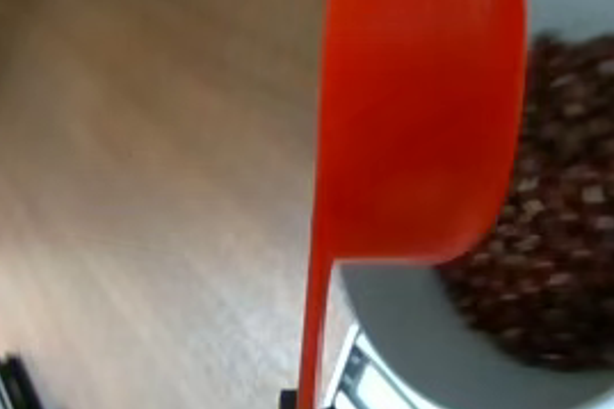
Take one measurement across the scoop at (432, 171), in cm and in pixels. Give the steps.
Real span ≈ 2.9 cm
Endpoints: (319, 163), (508, 177)
Apparent span = √((508 - 319)² + (177 - 163)²) = 190 px
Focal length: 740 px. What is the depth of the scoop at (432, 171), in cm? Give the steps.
Distance = focal length × real span / apparent span = 740 × 2.9 / 190 = 11.3 cm
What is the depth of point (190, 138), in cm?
46.8
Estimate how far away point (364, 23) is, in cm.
10.5
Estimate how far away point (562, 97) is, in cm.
21.0
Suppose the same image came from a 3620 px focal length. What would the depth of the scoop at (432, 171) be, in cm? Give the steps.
Distance = focal length × real span / apparent span = 3620 × 2.9 / 190 = 55.3 cm
